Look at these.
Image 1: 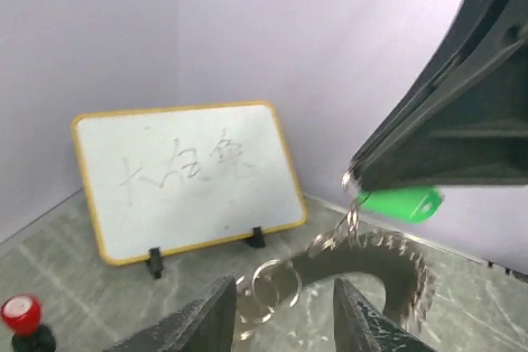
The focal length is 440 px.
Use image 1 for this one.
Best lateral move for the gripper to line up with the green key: right.
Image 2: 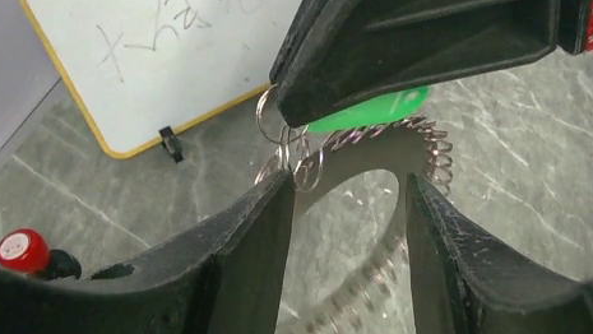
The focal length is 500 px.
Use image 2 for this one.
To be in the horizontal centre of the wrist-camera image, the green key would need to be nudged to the left.
